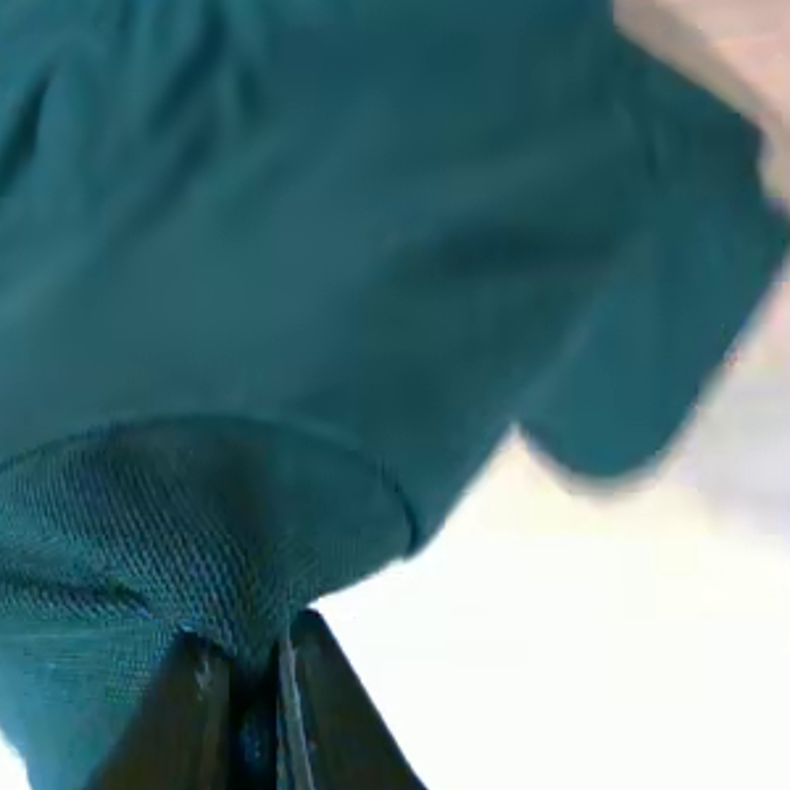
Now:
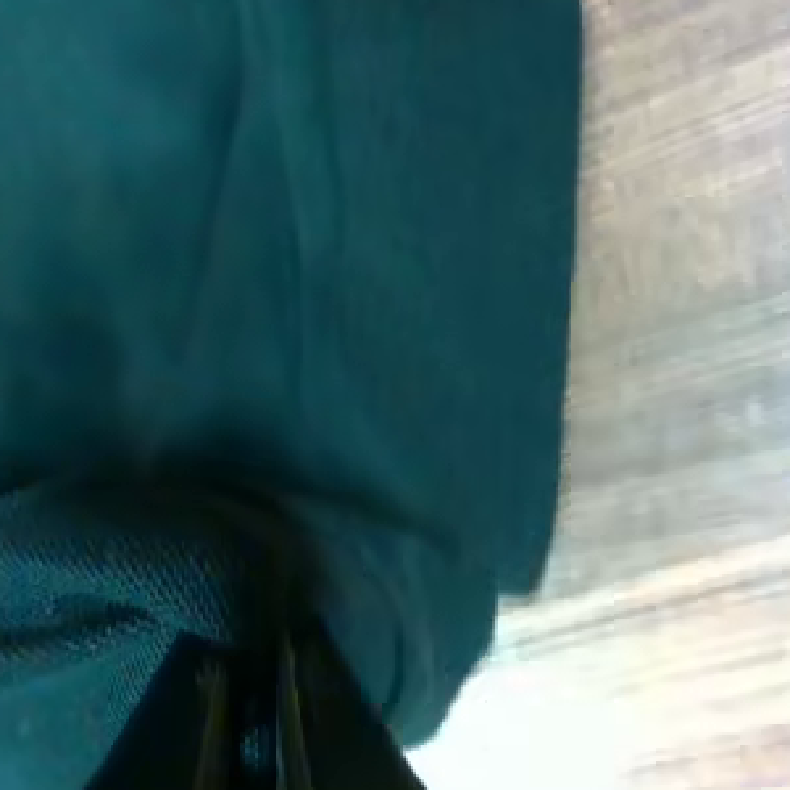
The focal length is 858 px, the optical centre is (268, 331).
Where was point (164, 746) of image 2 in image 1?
on the gripper
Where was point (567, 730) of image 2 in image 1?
[588, 745]
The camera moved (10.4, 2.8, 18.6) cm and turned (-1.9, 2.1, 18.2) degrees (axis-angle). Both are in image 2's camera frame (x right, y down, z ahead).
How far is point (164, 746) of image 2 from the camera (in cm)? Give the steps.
In image 1: it moves with the camera, so can't triangulate
Depth by eye ~ 6.2 cm
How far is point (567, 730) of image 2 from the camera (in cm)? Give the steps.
In image 1: (588, 745)
Lens distortion: small
Without the rotation = (588, 745) rotated by (1.9, -2.1, -18.2) degrees = (654, 593)
Parallax in y = 593 - 730 = -137 px
Pixels from centre = 593 - 331 = 262 px
Depth = (focal length * move down - pixels from centre * move ahead) / parallax = (858 * 2.8 - 262 * 18.6) / (-137) = (2402.4 - 4873.2) / (-137) = -2470.8 / (-137) = 18.0 cm
